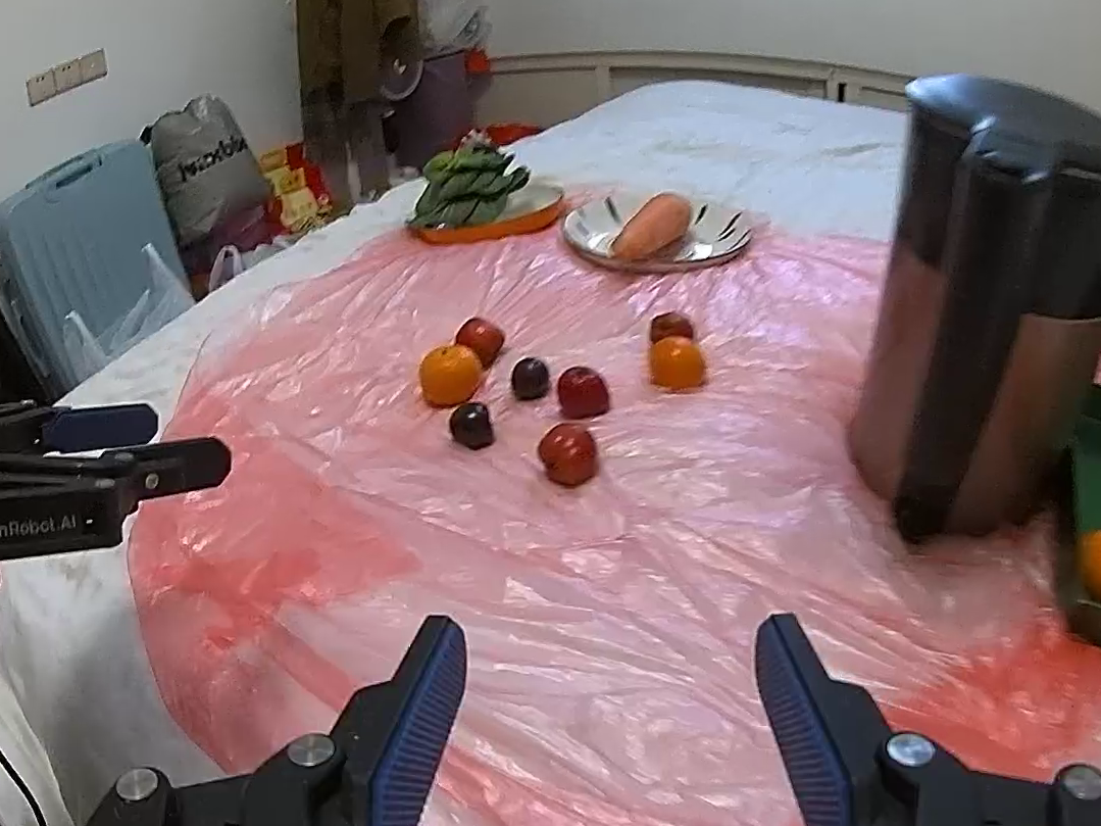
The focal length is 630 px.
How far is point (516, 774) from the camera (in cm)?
20.0
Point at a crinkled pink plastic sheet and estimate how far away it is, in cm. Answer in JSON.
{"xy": [613, 789], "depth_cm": 19.5}
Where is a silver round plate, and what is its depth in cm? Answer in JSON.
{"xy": [720, 232], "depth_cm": 61.6}
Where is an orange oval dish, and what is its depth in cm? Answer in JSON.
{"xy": [551, 213], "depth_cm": 63.8}
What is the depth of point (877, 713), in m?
0.08
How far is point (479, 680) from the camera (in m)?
0.23
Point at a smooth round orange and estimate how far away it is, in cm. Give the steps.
Pixel: (449, 375)
Opposite edges: (418, 375), (481, 375)
Apparent size = 481 − 418 = 63 px
Actual size ≈ 4.3 cm
Depth = focal length × actual size / apparent size = 630 × 4.3 / 63 = 43.0 cm
